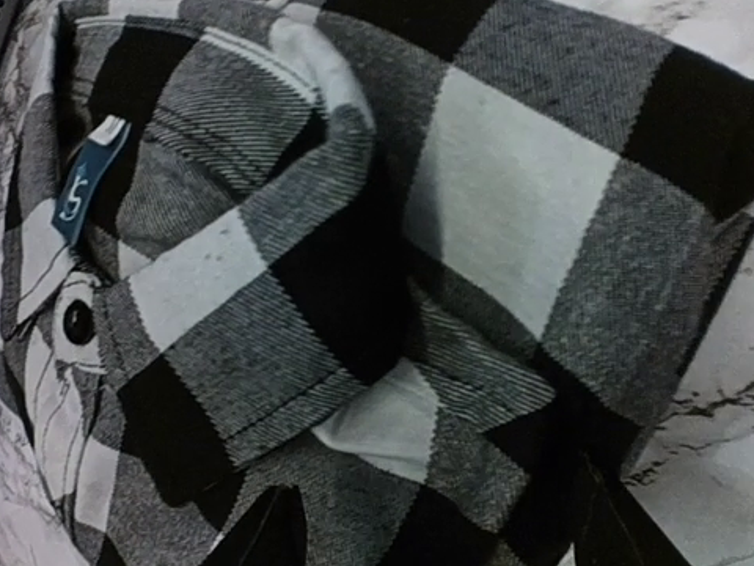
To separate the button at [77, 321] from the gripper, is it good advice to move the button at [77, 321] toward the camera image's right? no
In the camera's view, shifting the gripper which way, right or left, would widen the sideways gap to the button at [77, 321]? right
